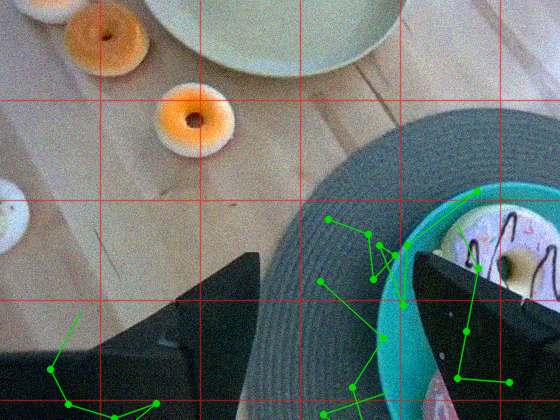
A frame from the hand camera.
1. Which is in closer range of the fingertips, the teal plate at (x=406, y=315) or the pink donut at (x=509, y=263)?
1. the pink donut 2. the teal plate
2
